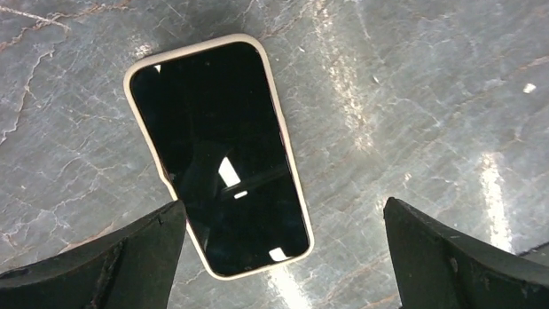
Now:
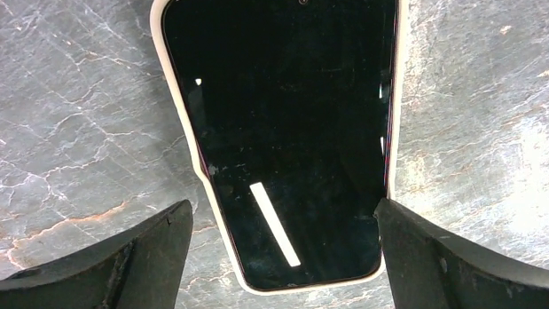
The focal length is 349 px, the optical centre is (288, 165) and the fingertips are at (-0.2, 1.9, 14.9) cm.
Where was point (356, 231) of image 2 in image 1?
[283, 213]
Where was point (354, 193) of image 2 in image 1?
[273, 183]
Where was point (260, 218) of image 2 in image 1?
[211, 211]
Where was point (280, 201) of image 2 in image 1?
[221, 194]
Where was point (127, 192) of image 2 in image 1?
[114, 213]
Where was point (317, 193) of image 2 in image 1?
[246, 186]
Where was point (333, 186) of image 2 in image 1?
[256, 180]
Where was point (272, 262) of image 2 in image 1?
[228, 247]
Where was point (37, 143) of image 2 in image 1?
[48, 184]
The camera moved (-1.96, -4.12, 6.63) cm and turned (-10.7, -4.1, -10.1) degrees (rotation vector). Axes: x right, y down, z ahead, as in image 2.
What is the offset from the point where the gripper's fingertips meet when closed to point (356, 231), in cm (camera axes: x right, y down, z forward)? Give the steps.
In image 1: (283, 213)
Lens distortion: small
Without the rotation = (283, 213) rotated by (10.7, 4.1, 10.1) degrees = (305, 148)
Shift in y = 148 - 231 = -83 px
Pixels from centre = 148 - 165 = -17 px
Depth = (focal length * move down - pixels from centre * move ahead) / shift = (349 * (-4.12) - (-17) * 6.63) / (-83) = (-1437.88 - (-112.71)) / (-83) = -1325.17 / (-83) = 16.0 cm
Right of the camera = (x - centre x) * depth / focal length = (356 - 288) * 16.0 / 349 = 3.1 cm
Down from the camera = (y - centre y) * depth / focal length = (231 - 165) * 16.0 / 349 = 3.0 cm
Offset = (right, down, depth) - fingertips = (3.1, 3.0, 16.0) - (-0.2, 1.9, 14.9) = (3.3, 1.1, 1.1) cm
Between the fingers? maybe
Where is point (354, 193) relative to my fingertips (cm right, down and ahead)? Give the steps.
In image 1: (273, 183)
Lens distortion: small
Without the rotation = (273, 183) rotated by (10.7, 4.1, 10.1) degrees = (301, 117)
Shift in y = 117 - 193 = -76 px
Pixels from centre = 117 - 165 = -48 px
Depth = (focal length * move down - pixels from centre * move ahead) / shift = (349 * (-4.12) - (-48) * 6.63) / (-76) = (-1437.88 - (-318.24)) / (-76) = -1119.64 / (-76) = 14.7 cm
Right of the camera = (x - centre x) * depth / focal length = (354 - 288) * 14.7 / 349 = 2.8 cm
Down from the camera = (y - centre y) * depth / focal length = (193 - 165) * 14.7 / 349 = 1.2 cm
Offset = (right, down, depth) - fingertips = (2.8, 1.2, 14.7) - (-0.2, 1.9, 14.9) = (3.0, -0.7, -0.2) cm
Between the fingers? maybe
